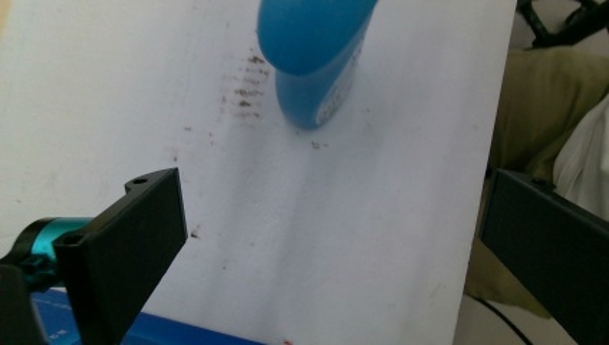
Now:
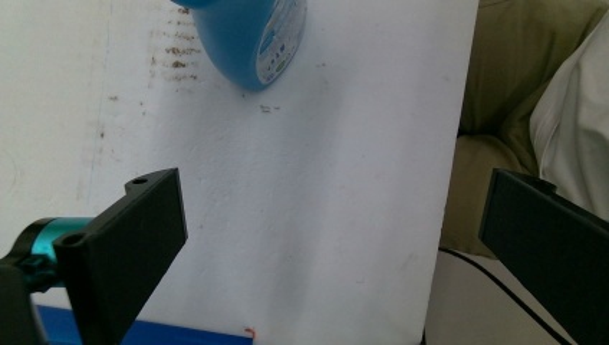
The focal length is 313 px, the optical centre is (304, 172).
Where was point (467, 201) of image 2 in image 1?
hidden
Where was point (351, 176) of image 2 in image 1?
[388, 207]
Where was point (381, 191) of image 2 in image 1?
[414, 223]
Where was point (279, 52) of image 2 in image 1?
[335, 100]
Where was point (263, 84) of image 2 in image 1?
[317, 124]
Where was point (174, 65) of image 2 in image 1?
[241, 104]
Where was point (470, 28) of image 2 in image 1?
[498, 84]
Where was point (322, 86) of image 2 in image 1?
[366, 128]
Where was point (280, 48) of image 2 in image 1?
[337, 97]
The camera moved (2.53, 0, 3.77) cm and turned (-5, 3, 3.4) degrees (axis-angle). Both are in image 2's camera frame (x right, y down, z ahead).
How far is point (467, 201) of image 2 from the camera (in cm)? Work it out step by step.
In image 1: hidden, so can't triangulate
Depth by eye: about 38.2 cm
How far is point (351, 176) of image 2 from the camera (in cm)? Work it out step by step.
In image 1: (388, 207)
Lens distortion: small
Corrected for the turn = (388, 207) rotated by (5, -3, -3.4) degrees = (371, 175)
Shift in x = 371 - 351 = 20 px
Pixels from centre = 371 - 304 = 67 px
Depth = (focal length * move right - pixels from centre * move ahead) / shift = (313 * 2.53 - 67 * 3.77) / 20 = (791.89 - 252.59) / 20 = 539.3 / 20 = 27.0 cm
